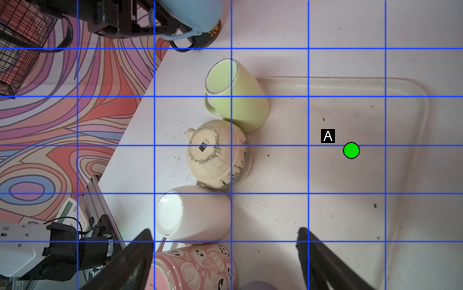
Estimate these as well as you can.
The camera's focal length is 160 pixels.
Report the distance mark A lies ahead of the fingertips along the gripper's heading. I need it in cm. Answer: That'd be 12.1 centimetres.
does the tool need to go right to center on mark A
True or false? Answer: true
